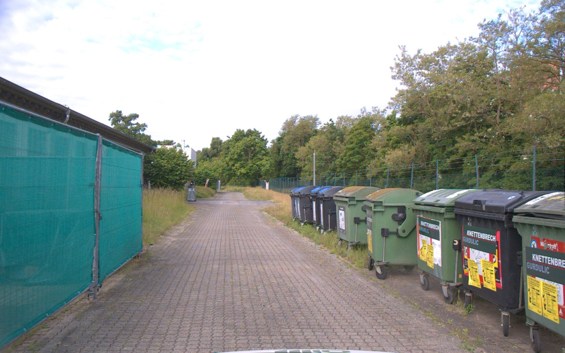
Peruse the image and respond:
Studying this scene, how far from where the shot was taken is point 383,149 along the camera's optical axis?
57.5 meters

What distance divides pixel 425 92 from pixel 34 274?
1829 inches

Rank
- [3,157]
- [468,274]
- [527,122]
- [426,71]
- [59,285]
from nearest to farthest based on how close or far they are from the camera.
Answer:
[3,157]
[59,285]
[468,274]
[527,122]
[426,71]

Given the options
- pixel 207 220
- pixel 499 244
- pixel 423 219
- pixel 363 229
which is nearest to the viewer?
pixel 499 244

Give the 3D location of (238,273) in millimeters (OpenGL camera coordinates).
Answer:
(-795, -1553, -7748)

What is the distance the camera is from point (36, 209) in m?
4.15

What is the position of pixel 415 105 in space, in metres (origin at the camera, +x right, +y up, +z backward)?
(14.59, 7.35, -53.93)

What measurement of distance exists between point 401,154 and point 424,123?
4.16m

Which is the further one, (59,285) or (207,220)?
(207,220)

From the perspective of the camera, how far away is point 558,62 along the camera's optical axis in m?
30.2

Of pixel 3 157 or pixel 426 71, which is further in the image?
pixel 426 71

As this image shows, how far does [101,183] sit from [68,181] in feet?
4.14

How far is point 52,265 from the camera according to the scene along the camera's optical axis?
14.7 ft

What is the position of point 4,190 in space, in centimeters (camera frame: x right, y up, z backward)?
(-219, -12, -368)

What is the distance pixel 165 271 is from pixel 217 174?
2736 inches

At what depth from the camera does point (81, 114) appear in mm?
19127

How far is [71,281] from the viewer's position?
512 cm

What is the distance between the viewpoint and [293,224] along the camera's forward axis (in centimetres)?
1823

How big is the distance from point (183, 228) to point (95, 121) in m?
8.05

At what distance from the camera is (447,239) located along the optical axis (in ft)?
20.2

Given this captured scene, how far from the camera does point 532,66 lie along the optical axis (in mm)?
29871

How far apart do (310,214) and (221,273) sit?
8.90 meters

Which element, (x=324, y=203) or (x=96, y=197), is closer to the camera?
(x=96, y=197)
